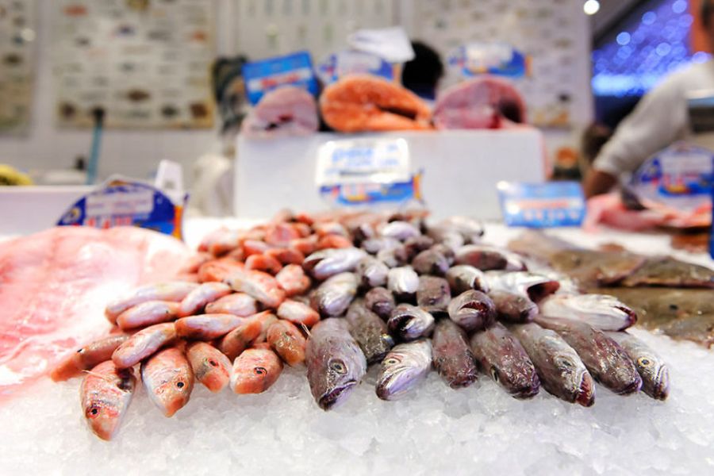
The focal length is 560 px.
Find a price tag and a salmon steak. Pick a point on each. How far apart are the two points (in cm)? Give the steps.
Price tag: at (362, 162), depth: about 86.0 cm
Salmon steak: at (372, 106), depth: about 92.4 cm
Offset across the image: about 10.1 cm
Depth offset = 92.4 - 86.0 = 6.4 cm
Straight-line distance = sqrt(offset across the image^2 + depth offset^2) = sqrt(10.1^2 + 6.4^2) = 12.0 cm
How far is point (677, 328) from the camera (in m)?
0.53
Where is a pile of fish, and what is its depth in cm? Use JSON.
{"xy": [360, 321], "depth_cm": 50.2}
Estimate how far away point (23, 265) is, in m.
0.58
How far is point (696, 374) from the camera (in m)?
0.47
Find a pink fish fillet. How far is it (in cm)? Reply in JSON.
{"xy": [479, 105], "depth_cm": 94.7}
